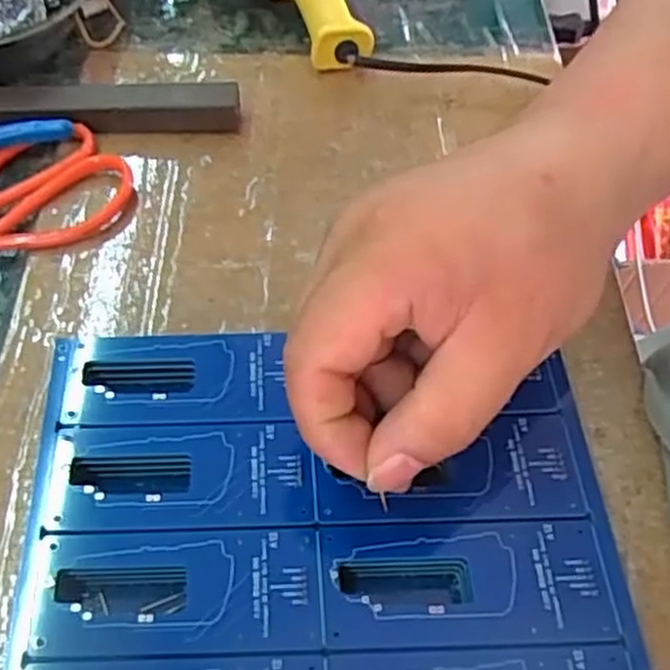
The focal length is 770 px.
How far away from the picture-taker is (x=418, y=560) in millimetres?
247

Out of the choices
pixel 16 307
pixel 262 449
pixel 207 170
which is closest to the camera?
pixel 262 449

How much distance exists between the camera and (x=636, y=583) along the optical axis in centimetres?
26.6

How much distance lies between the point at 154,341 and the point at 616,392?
0.182m

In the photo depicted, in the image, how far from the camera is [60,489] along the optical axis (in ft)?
0.828

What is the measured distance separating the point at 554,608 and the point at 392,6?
1.189 feet

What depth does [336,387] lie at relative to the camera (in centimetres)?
22.0

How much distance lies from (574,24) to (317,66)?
0.253 meters

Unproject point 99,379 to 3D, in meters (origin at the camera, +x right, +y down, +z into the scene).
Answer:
(-0.088, 0.017, 0.281)

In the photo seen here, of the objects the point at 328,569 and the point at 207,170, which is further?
the point at 207,170

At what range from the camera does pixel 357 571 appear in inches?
9.56

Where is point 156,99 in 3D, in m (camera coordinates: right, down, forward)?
(-0.089, -0.115, 0.386)

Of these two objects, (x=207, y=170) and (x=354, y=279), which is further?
(x=207, y=170)

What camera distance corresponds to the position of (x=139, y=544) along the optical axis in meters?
0.243

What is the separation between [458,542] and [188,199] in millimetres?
206

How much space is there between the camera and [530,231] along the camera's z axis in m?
0.218

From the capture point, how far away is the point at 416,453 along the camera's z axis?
22.1cm

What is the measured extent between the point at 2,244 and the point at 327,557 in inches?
8.18

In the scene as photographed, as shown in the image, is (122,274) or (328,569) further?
(122,274)

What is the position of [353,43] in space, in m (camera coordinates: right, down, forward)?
(0.009, -0.151, 0.421)

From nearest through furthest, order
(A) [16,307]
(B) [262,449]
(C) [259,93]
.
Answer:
(B) [262,449], (A) [16,307], (C) [259,93]

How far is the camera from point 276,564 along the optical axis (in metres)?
0.242

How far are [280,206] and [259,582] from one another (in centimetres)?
19.0
